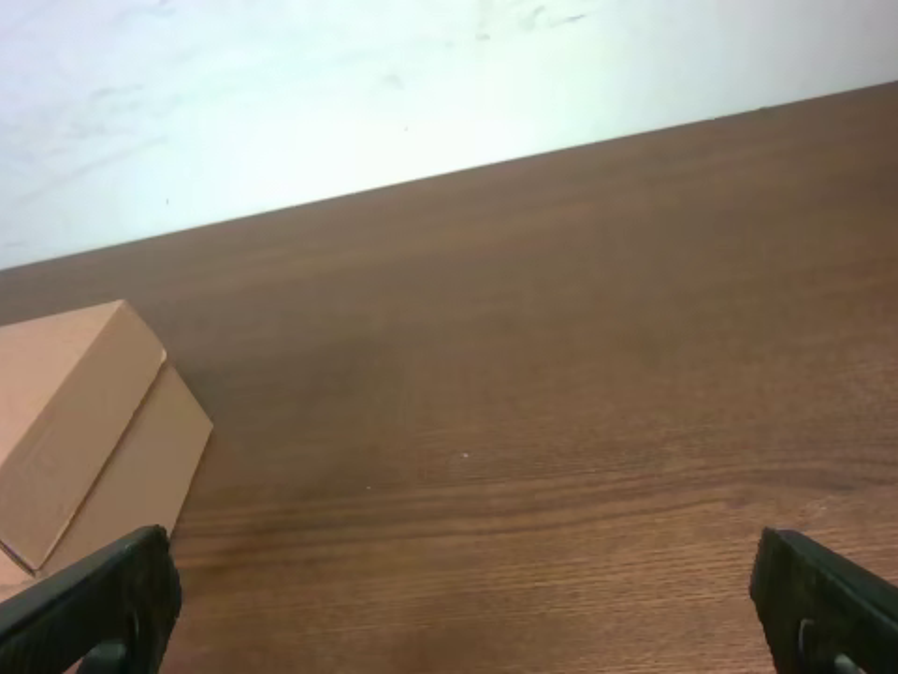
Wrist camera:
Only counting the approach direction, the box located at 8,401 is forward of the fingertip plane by 5.9 inches.
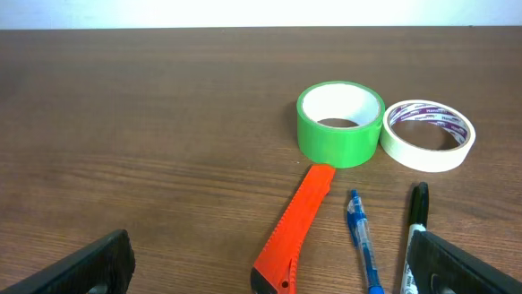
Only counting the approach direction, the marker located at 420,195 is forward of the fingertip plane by 5.7 inches.
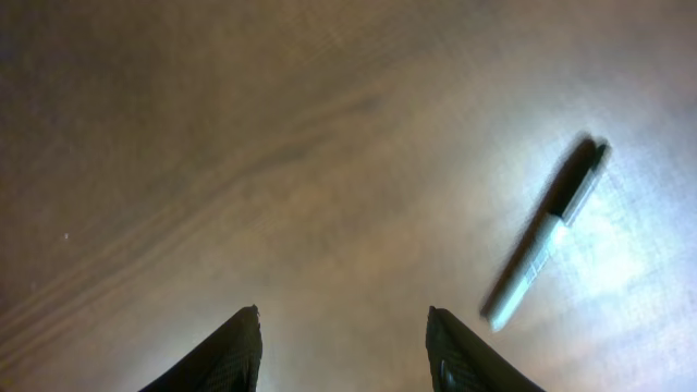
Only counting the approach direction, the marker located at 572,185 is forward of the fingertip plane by 5.0 inches.
